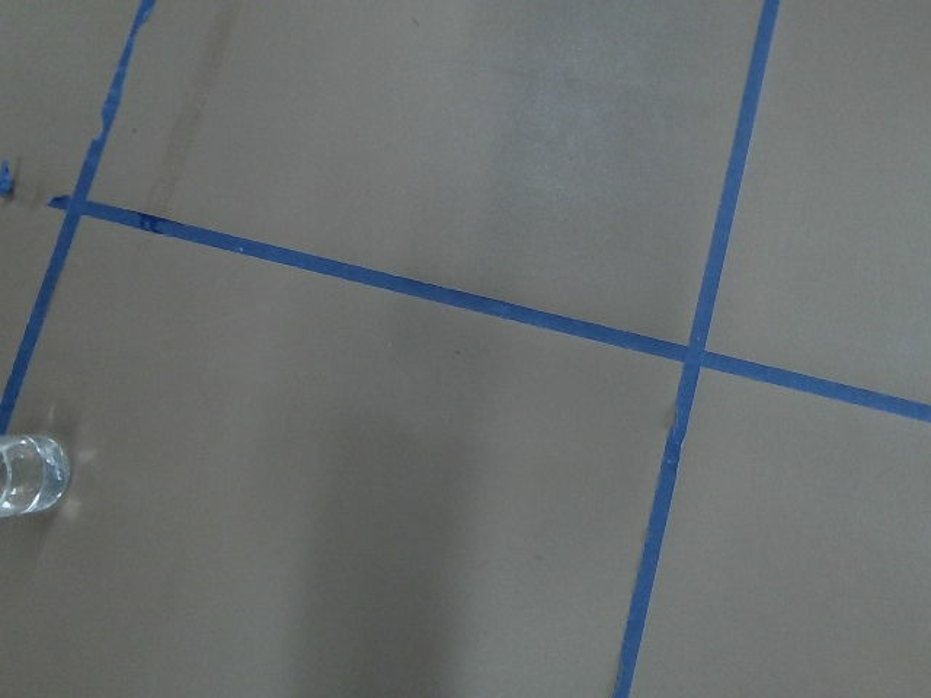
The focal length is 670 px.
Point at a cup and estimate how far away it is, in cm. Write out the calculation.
Location: (31, 477)
Opposite edges: (35, 435), (35, 514)
Span in pixels = 514 − 435 = 79 px
Actual span ≈ 4.6 cm
Distance = focal length × actual span ÷ span in pixels = 670 × 4.6 ÷ 79 = 39.0 cm
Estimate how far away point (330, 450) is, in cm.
40.6
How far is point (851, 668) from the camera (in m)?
0.38
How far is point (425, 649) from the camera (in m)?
0.39
